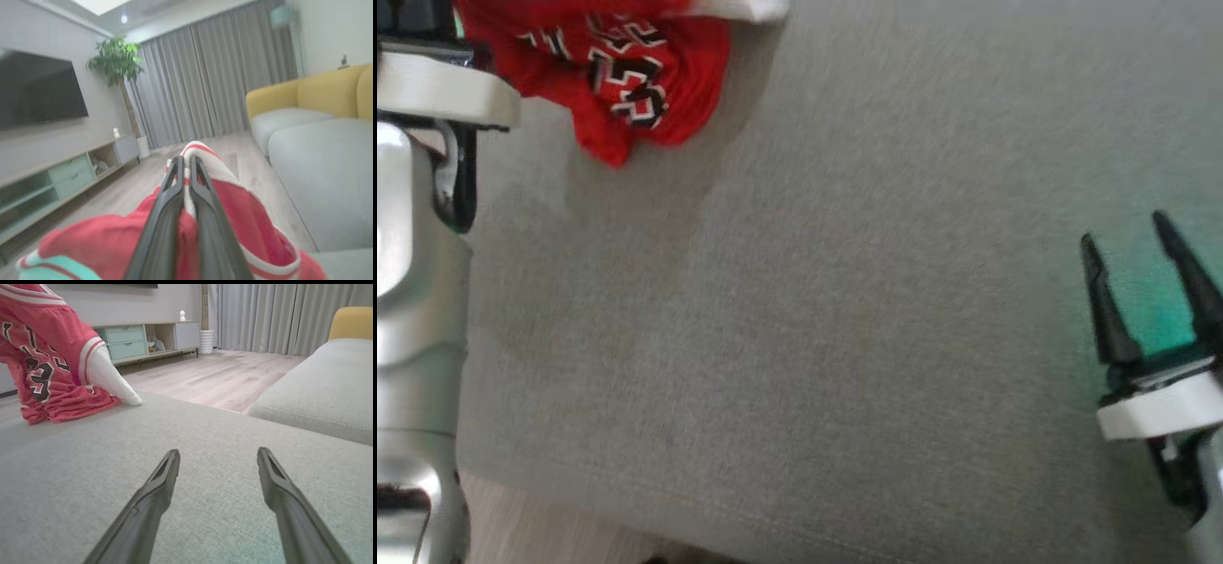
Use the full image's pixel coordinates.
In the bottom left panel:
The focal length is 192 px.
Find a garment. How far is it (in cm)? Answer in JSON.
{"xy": [44, 361], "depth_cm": 28.9}
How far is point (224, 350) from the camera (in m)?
3.788
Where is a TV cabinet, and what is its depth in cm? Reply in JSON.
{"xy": [141, 338], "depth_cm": 210.6}
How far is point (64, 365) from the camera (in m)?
0.304
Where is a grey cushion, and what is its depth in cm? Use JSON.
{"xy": [215, 432], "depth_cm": 27.7}
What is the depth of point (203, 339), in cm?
311.9
